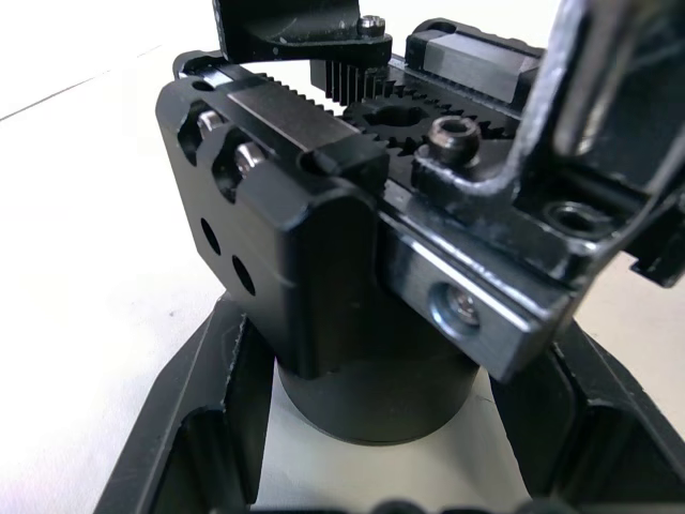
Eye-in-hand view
[request] From where the camera sits, does pixel [548, 441] lie nearer than pixel [503, 434]?
[reply] Yes.
[request] does the camera sit more than 3 cm from pixel [218, 80]
[reply] Yes.
[request] Tell me how far into the scene pixel [80, 80] sits, measured from the camera. Report lengths in cm. Just the number.
[reply] 19.7
[request] Check the photo: how much farther is pixel [424, 423] than pixel [154, 472] in cm? Just the number.
[reply] 3.0
[request] So how far away from us is pixel [262, 392] in this picture in cm? Just the number.
[reply] 7.1
[request] Taking depth into account, what's the distance between pixel [218, 80] and pixel [503, 434] in cm? Just the number.
[reply] 8.4
[request] Taking depth into account, what's the distance between pixel [80, 80] and pixel [154, 472] in cm? Just the number.
[reply] 20.9
[request] Calculate the distance from pixel [424, 423] to pixel [548, 441]. Report lengths in cm. Just the number.
[reply] 2.4
